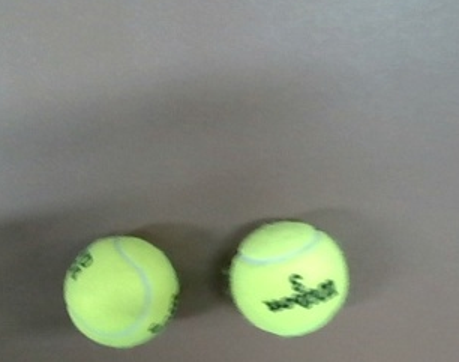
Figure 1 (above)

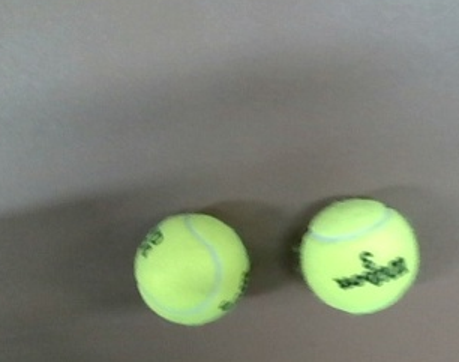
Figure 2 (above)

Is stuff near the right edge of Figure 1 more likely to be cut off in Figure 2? Yes
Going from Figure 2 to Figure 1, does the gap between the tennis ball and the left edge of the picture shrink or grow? Shrink
